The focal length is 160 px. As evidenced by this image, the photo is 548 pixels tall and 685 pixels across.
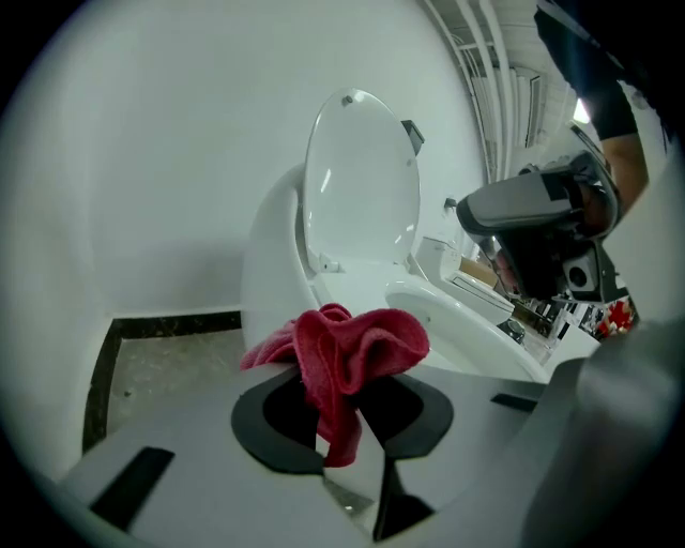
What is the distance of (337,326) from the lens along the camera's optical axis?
82 mm

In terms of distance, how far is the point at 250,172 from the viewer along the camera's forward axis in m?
0.398

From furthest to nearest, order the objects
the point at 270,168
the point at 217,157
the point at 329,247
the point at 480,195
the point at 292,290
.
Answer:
the point at 270,168 > the point at 217,157 > the point at 329,247 > the point at 292,290 > the point at 480,195

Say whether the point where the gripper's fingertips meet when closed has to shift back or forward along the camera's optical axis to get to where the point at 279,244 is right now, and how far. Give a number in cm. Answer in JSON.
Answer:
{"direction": "forward", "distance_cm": 7.1}

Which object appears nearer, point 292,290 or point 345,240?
point 292,290

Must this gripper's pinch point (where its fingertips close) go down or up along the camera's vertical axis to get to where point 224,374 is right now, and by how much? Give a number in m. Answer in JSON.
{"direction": "down", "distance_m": 0.254}

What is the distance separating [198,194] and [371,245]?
1.583 feet

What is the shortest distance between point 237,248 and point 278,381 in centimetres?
52.6

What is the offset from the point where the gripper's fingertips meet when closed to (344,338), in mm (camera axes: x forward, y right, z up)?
(-30, -5, 20)

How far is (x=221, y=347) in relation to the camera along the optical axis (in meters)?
0.467

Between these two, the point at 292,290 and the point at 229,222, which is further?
the point at 229,222

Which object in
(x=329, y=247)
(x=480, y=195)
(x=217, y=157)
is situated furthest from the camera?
(x=217, y=157)

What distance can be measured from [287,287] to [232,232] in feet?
1.379

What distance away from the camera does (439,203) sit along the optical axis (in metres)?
1.210

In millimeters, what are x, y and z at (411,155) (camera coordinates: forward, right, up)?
(358, 198, 321)

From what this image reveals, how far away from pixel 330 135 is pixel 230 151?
0.337 meters

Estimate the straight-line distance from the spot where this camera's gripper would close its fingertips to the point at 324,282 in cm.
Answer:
9.6

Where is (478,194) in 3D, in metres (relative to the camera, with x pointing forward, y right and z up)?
(0.072, 0.083, 0.048)

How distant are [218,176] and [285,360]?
512mm

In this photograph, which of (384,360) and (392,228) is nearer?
(384,360)

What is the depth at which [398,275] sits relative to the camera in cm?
34.5

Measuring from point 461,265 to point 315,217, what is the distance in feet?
7.344

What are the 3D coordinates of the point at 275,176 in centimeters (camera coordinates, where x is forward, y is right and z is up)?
(44.6, -19.7, 31.0)

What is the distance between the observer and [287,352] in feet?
0.299

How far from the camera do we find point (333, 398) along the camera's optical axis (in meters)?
0.074

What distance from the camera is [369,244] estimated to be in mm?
341

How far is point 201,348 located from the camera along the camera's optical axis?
428mm
